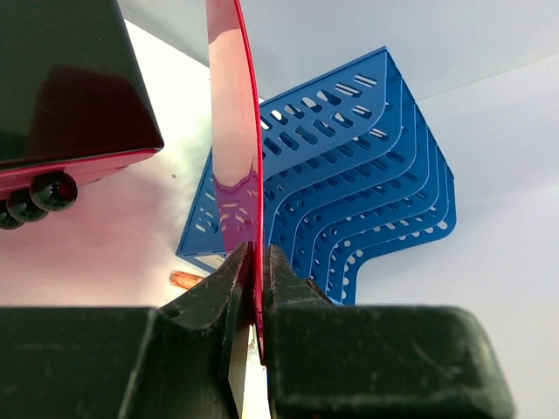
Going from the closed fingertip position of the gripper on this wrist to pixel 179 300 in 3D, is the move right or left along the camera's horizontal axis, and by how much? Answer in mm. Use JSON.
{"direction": "left", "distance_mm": 18}

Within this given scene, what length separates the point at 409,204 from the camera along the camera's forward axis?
52.4 centimetres

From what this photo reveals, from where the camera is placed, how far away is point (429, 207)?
510mm

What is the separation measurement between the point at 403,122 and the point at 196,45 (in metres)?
0.360

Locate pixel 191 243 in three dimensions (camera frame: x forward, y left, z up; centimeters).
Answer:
(48.0, 11.4, -4.3)

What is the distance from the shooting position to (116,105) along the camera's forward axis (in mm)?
261

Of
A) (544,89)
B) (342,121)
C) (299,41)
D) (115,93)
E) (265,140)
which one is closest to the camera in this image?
(115,93)

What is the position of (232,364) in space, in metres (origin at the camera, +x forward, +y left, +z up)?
(0.076, 0.009, -0.034)

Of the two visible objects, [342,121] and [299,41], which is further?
[299,41]

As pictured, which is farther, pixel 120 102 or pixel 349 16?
pixel 349 16

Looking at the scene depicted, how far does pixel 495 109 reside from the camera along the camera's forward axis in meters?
0.659

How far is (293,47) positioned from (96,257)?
0.449 meters

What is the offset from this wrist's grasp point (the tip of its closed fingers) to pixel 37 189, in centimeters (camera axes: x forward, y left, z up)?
(8.6, 15.8, 3.3)

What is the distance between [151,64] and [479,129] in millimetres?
618

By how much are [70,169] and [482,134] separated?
2.334 feet

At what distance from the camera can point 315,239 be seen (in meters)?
0.559

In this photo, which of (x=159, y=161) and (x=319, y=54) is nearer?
(x=159, y=161)

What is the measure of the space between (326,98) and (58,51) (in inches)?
12.28

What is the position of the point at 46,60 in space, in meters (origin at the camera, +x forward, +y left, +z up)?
(0.224, 0.150, 0.101)

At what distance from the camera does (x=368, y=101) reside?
1.314 ft

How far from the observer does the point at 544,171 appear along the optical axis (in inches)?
23.75

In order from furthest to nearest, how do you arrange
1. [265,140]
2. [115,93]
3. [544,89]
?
[544,89] > [265,140] > [115,93]

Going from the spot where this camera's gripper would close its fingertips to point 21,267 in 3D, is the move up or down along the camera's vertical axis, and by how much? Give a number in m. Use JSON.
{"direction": "down", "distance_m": 0.040}

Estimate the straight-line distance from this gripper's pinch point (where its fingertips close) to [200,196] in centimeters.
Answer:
39.0

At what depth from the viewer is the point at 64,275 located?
0.378 m

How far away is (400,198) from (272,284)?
439 mm

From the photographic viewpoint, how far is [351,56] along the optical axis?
1.978ft
